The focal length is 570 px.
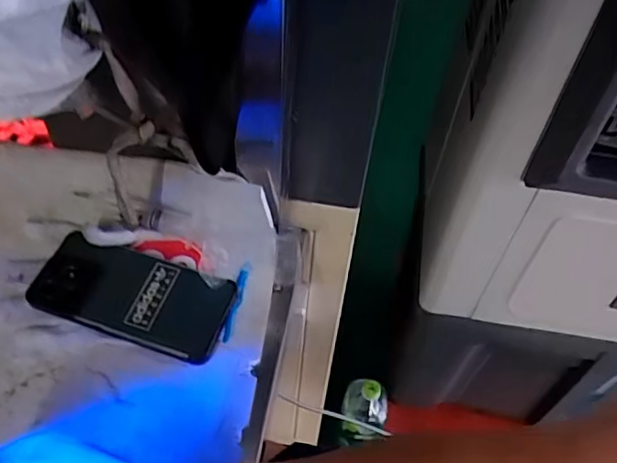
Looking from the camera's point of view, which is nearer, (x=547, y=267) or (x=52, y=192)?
(x=52, y=192)

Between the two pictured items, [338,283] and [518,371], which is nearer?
[338,283]

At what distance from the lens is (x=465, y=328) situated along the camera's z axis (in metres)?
0.81

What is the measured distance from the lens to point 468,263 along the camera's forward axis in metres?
0.70

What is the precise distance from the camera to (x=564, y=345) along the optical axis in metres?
0.80

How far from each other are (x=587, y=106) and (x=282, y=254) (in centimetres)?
28.9

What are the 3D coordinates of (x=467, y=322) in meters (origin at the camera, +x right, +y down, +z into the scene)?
(0.222, 0.127, 0.801)

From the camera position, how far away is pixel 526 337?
80.2 cm

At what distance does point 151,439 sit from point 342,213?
0.852 ft

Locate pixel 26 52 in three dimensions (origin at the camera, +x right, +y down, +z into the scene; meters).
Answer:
(-0.133, -0.084, 0.270)

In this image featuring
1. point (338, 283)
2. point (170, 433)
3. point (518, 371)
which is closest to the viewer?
point (170, 433)

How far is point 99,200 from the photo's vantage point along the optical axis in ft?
1.74

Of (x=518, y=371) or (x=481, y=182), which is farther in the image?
(x=518, y=371)

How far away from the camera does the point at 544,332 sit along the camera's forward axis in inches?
30.86

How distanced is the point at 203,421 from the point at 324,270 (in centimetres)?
23.9

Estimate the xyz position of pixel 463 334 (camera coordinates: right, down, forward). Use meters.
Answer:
(0.222, 0.149, 0.826)

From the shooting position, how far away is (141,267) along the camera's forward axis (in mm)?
503

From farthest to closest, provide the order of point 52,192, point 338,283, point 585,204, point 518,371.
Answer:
point 518,371 > point 338,283 > point 585,204 > point 52,192

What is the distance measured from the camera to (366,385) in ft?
3.32

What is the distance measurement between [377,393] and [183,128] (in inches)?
28.31

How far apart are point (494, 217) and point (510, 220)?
1.8cm

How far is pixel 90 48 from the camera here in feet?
1.07

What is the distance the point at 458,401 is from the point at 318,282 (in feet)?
1.85
